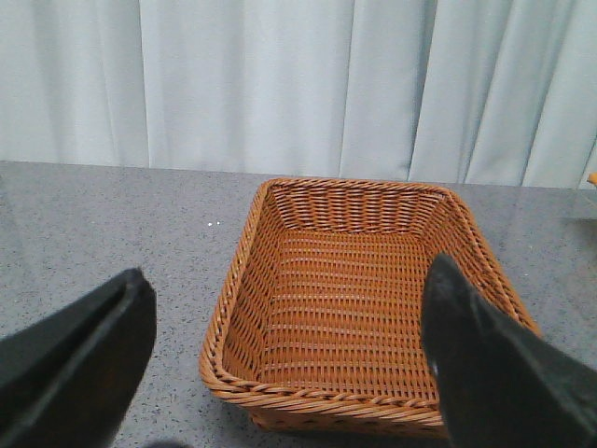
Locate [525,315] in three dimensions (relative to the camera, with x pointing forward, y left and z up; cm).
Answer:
(35.8, -17.6, -8.8)

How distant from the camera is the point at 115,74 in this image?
68.7cm

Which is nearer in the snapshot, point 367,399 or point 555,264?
point 367,399

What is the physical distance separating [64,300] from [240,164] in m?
0.371

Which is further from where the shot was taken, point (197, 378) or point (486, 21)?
point (486, 21)

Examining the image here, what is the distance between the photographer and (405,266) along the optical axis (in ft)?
1.675

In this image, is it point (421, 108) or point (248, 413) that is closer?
point (248, 413)

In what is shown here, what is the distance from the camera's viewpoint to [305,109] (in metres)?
0.711

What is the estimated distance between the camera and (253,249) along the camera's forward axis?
44.7 centimetres

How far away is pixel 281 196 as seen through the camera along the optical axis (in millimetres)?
569

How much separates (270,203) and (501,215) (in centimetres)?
34.3

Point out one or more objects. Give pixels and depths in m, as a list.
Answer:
- brown wicker basket (364, 411): 0.272 m

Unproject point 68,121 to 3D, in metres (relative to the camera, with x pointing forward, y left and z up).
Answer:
(0.729, 0.365, 0.129)

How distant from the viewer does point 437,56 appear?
65.8 cm

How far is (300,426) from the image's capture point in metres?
0.320

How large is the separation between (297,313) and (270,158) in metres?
0.373

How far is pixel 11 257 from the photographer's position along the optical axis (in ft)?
1.696

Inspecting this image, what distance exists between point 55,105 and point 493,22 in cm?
66.3
